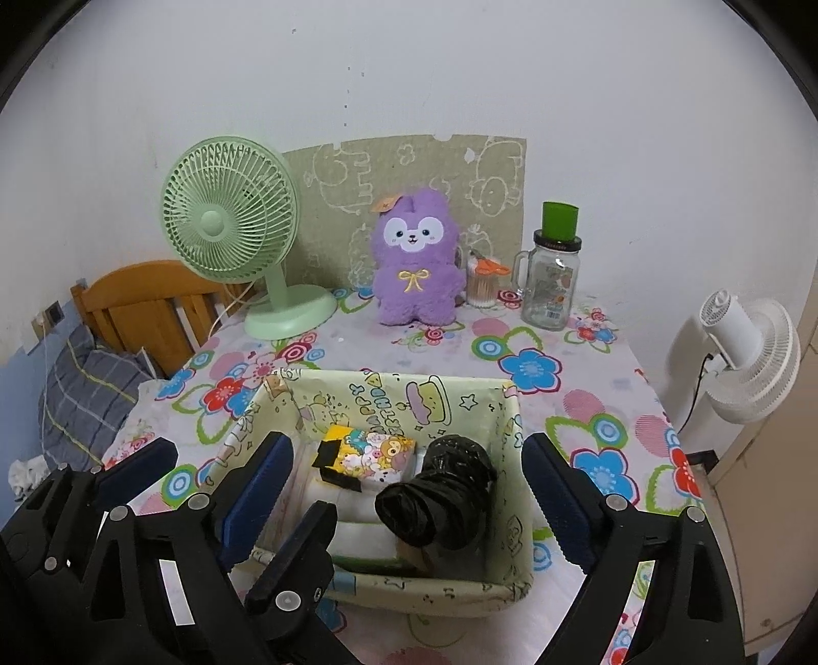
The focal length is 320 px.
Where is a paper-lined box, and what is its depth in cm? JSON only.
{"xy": [505, 588], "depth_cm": 10.8}
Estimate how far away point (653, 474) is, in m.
0.228
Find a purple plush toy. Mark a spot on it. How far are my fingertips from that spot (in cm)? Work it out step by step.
Where the fingertips would meet: pixel (409, 437), depth ≈ 12.9 cm
Purple plush toy: pixel (417, 266), depth ≈ 44.4 cm
Ahead = object depth - fingertip depth = 44.4 - 12.9 = 31.5 cm
Right of the fingertips ≈ 1.5 cm
Down from the fingertips ≈ -15.7 cm
Straight-line distance = √(ahead² + right² + down²) = √(31.5² + 1.5² + (-15.7)²) = 35.2 cm
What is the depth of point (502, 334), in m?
0.447
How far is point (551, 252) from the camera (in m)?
0.386
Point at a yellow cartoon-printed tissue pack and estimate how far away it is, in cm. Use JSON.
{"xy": [368, 455], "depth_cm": 23.2}
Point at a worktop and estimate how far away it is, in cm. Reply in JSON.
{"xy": [587, 388], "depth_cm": 34.0}
